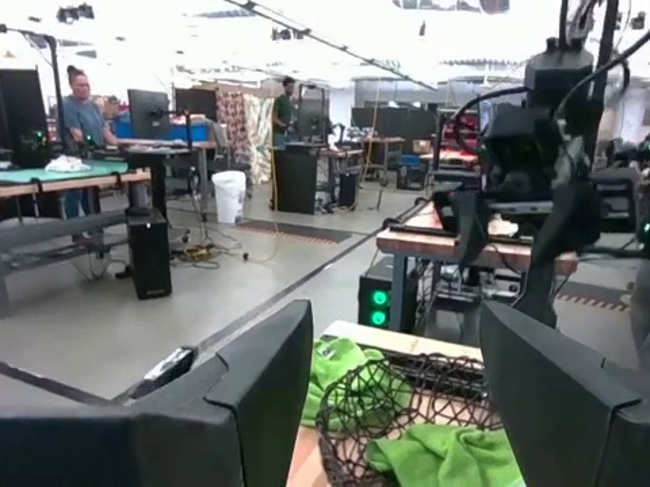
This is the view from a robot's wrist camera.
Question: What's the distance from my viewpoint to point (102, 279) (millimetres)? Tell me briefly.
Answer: From where the picture was taken, point (102, 279) is about 3964 mm away.

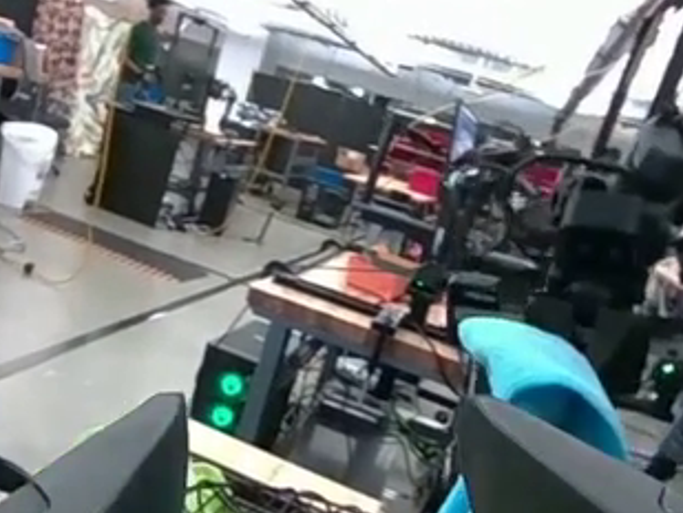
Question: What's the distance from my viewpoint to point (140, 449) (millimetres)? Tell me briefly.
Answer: From where the picture was taken, point (140, 449) is about 79 mm away.

